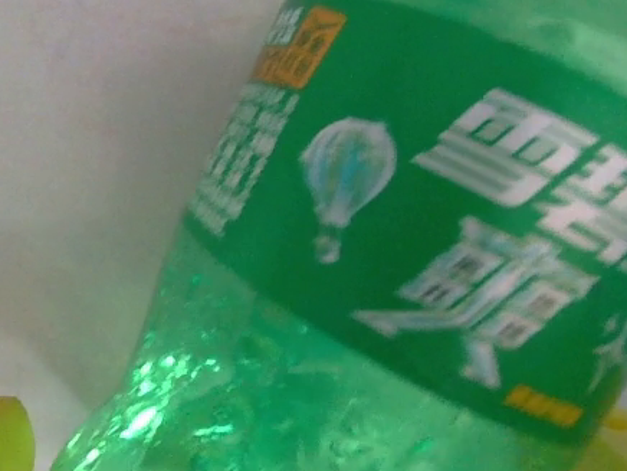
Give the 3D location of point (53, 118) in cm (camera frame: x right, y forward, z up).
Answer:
(-4.5, 9.5, 2.0)

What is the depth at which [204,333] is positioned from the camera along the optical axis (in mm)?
61

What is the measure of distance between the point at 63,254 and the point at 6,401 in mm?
27

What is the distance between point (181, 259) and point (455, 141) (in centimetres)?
3.5

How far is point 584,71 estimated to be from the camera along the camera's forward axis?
55mm

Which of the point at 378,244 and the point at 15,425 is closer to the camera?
the point at 378,244

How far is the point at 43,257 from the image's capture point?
0.326 feet

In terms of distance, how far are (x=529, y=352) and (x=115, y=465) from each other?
4.7cm

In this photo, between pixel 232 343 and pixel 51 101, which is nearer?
pixel 232 343

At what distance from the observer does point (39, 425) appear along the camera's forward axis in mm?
106

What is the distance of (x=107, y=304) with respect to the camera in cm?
10.4

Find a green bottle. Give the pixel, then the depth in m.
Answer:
(380, 304), 0.053 m

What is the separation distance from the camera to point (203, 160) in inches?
4.02

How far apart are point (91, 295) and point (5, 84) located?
0.040 meters

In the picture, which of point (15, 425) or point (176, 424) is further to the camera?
point (15, 425)

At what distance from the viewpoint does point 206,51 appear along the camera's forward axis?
3.86 inches

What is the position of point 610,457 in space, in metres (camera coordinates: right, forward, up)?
(0.037, 0.075, -0.028)

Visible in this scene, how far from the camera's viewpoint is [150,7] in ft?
0.309
